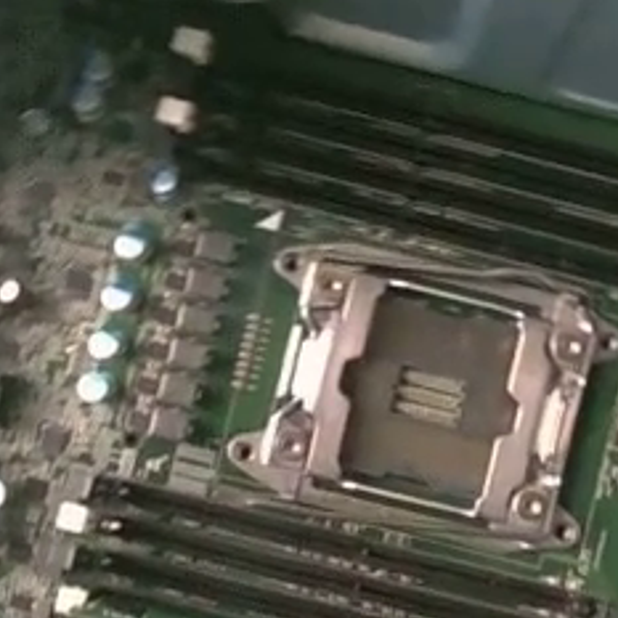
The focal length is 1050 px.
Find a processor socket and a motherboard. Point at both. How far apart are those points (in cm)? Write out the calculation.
Processor socket: pixel (428, 399), depth: about 30.0 cm
Motherboard: pixel (370, 407), depth: about 29.9 cm
Gap across the image: about 1.7 cm
Depth gap = 30.0 - 29.9 = 0.1 cm
Distance = sqrt(gap across the image^2 + depth gap^2) = sqrt(1.7^2 + 0.1^2) = 1.7 cm
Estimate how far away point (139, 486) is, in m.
0.294
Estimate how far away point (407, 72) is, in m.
0.305
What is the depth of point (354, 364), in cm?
29.8
